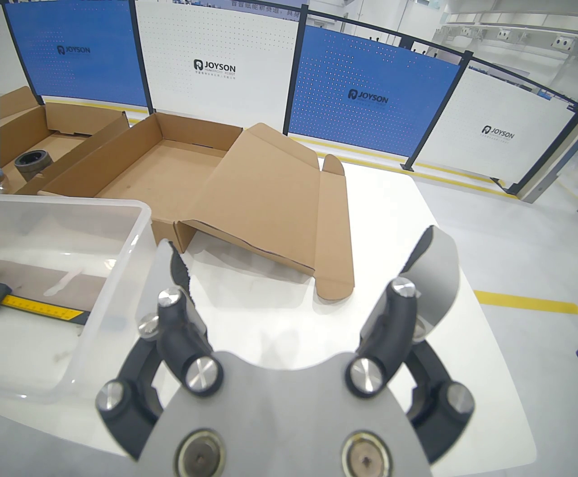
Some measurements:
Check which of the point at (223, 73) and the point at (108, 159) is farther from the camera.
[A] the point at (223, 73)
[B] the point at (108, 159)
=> A
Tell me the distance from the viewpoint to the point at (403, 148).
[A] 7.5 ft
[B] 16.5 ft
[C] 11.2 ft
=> A
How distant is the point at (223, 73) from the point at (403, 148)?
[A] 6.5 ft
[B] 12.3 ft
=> A
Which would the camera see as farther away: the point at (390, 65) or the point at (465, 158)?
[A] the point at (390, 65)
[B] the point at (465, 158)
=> B
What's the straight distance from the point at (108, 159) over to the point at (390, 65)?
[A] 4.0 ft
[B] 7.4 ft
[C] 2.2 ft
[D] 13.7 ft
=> B
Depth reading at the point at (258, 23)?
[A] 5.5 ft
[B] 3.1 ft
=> A
